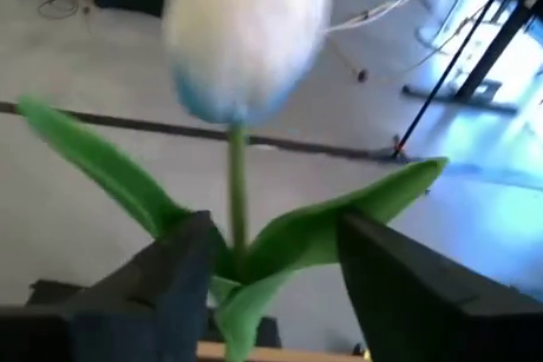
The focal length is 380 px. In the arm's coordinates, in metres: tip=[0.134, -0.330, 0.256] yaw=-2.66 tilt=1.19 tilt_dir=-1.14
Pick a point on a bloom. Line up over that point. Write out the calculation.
Bloom: pixel (248, 2)
Going straight down, the gripper lands at: (263, 256)
Gap right in the picture ≈ -0.013 m
Gap up in the picture ≈ 0.040 m
Picture right, in the arm's axes = (cos(yaw), sin(yaw)) = (cos(-2.66), sin(-2.66)) = (-0.886, -0.463)
Picture up, in the arm's axes = (-sin(yaw), cos(yaw)) = (0.463, -0.886)
Move = gap right × picture right + gap up × picture up = -0.013 × (-0.886, -0.463) + 0.040 × (0.463, -0.886) = (0.030, -0.029) m
Target = tip + move = (0.134, -0.330) + (0.030, -0.029) = (0.164, -0.359) m
Length of the move = √(0.030² + (-0.029)²) = 0.042 m
Lined up to begin with (within 0.02 m)? 0.042 ≥ 0.02, so no
